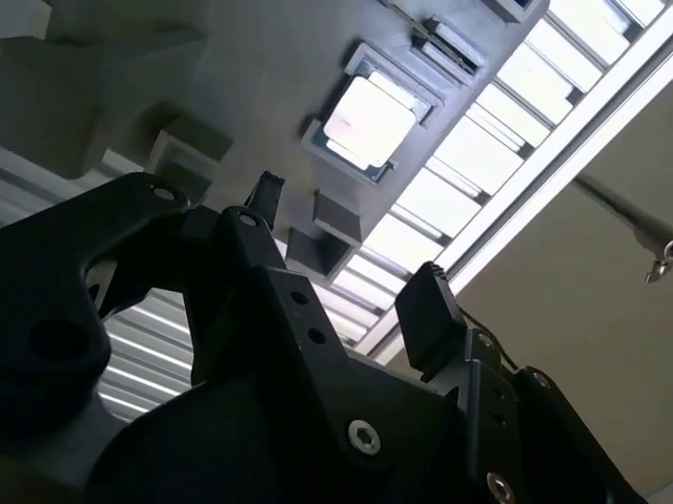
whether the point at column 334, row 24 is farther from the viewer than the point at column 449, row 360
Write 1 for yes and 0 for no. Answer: 1
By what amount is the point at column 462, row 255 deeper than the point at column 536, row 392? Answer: 0.209 m
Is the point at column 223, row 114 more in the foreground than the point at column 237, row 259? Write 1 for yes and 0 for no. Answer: 0
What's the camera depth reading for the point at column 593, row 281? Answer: 1.364 m
